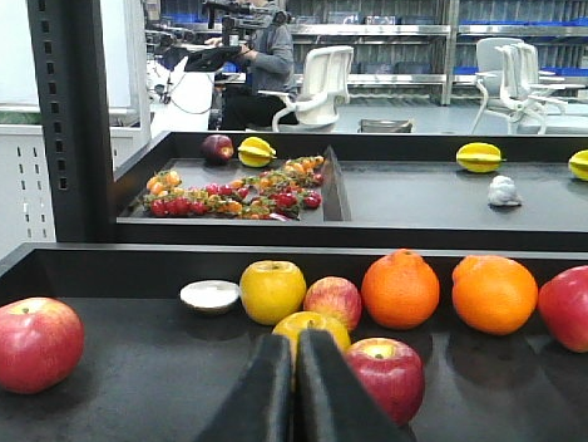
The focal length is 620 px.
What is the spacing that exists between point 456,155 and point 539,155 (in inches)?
10.06

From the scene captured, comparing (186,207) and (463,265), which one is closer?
(463,265)

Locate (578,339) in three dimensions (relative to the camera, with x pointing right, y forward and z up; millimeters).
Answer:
(317, 697, -133)

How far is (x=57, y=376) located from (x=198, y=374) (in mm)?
142

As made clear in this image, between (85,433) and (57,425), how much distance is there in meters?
0.03

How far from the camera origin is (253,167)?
1555 mm

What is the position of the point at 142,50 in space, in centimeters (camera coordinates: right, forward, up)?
(-36.4, 148.8, 40.6)

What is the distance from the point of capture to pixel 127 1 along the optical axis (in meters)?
1.43

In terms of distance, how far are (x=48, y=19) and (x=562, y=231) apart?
2.500 ft

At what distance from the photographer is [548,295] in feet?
2.38

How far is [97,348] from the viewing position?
0.72 meters

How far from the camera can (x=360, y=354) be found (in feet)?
1.90

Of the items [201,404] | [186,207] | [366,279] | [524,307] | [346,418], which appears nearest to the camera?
[346,418]

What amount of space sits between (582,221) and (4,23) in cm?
140.5

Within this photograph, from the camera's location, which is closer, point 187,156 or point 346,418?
point 346,418

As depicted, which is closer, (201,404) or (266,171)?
(201,404)

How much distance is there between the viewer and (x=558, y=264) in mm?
813

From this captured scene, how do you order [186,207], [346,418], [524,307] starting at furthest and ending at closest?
[186,207] > [524,307] > [346,418]

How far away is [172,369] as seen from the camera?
2.212ft

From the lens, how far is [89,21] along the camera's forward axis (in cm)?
79.9

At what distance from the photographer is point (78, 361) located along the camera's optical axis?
0.64 meters

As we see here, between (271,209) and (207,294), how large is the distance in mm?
407

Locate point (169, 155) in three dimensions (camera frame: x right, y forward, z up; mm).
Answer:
(-318, 1586, 167)
